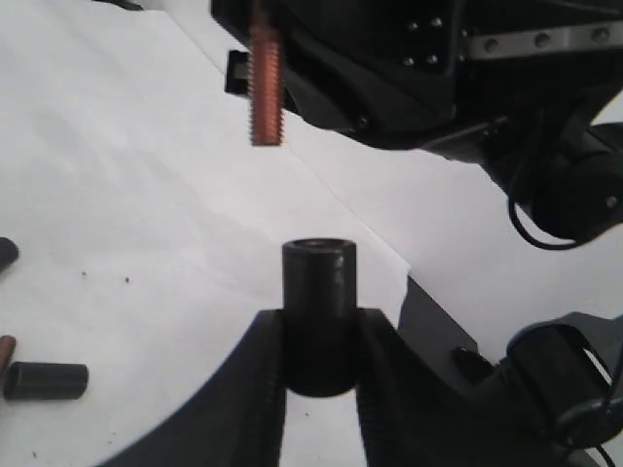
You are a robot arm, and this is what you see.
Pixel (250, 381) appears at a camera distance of 3.2 inches.
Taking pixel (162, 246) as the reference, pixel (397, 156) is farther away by 13.0 inches.
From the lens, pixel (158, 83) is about 23.0 inches away.
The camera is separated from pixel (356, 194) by 29.4 inches.
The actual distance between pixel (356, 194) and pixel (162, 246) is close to 16.3 inches.
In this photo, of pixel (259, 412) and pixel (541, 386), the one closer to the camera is pixel (259, 412).
